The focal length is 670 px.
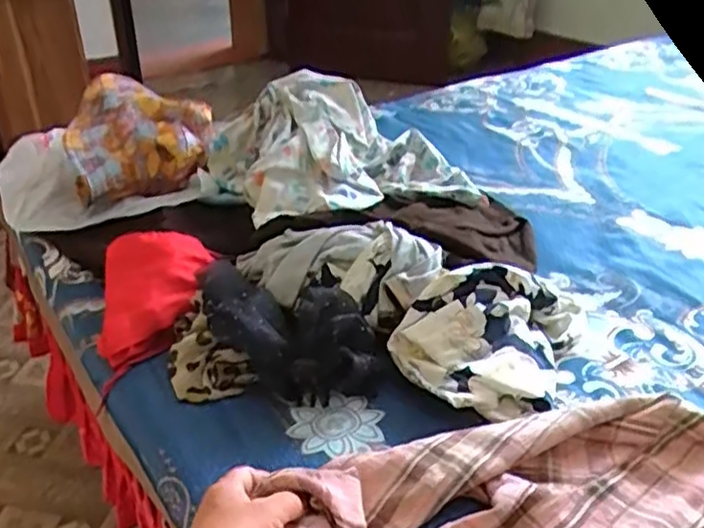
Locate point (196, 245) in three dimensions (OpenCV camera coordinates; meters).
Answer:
(-0.175, -0.021, 0.756)

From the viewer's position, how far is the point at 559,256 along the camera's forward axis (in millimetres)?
866

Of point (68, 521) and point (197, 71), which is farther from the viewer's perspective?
point (197, 71)

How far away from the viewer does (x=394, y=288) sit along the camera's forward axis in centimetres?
69.8

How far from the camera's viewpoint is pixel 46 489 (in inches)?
44.79

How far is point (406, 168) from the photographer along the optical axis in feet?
3.157

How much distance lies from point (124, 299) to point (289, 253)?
0.599ft

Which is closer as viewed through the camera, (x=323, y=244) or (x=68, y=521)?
(x=323, y=244)

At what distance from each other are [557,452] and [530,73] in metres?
1.088

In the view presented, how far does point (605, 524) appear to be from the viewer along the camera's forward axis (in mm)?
525

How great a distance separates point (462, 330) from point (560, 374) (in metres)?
0.111

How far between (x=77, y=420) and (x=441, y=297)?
1.949ft

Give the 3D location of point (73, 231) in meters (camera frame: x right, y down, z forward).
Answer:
(-0.372, -0.044, 0.896)

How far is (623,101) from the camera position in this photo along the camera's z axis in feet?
4.390

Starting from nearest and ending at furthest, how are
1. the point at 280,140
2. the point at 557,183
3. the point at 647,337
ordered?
the point at 647,337 < the point at 280,140 < the point at 557,183

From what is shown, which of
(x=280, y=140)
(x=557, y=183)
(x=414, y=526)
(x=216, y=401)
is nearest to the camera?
(x=414, y=526)

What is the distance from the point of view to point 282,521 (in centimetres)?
46.4

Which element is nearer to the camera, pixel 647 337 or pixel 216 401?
pixel 216 401

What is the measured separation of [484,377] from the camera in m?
0.632

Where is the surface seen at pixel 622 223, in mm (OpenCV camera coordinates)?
(379, -57, 941)

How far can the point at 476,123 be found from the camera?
1.250 metres

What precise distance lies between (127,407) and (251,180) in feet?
1.068

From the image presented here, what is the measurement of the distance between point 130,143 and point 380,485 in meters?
0.546
